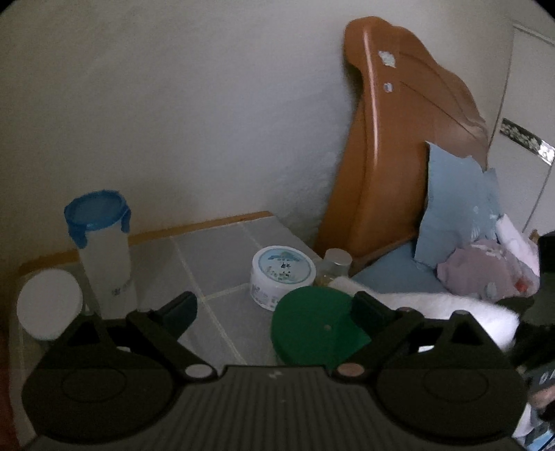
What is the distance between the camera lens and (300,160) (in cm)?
59.1

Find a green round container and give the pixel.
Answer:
[312,326]

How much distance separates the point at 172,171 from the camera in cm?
43.0

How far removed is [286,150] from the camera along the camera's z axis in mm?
552

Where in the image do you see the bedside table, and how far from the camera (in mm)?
[215, 250], 469 mm

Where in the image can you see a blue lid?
(98, 211)

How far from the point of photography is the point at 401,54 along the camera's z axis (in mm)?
441

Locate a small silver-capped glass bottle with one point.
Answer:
(336, 264)

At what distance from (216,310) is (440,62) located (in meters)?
1.106

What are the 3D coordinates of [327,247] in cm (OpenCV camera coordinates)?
(13.4, 3.2, 64.9)

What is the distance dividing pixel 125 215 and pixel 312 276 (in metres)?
0.265

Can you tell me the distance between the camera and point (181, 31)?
291mm

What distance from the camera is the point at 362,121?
47.4 centimetres

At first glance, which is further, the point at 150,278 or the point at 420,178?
the point at 420,178

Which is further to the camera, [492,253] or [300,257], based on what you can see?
[492,253]

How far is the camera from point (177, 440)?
3.3 cm

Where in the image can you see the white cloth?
(444, 312)

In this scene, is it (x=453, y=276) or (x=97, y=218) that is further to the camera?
(x=453, y=276)

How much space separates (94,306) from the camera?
0.982 feet

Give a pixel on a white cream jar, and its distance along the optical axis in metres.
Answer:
[283, 274], 0.366 metres

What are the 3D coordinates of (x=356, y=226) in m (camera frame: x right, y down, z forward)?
(0.178, -0.019, 0.547)

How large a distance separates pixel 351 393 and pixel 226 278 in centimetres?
38.3

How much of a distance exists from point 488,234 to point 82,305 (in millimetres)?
1396
